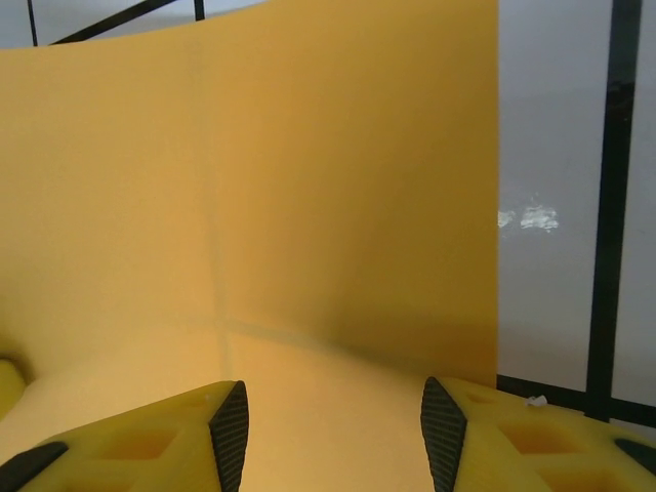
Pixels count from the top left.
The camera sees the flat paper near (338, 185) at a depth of 9.8 centimeters.
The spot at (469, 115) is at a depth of 8.0 centimeters.
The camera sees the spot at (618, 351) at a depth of 7.2 centimeters.
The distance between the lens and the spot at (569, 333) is 7.6 centimeters.
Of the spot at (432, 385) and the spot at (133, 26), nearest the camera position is the spot at (432, 385).
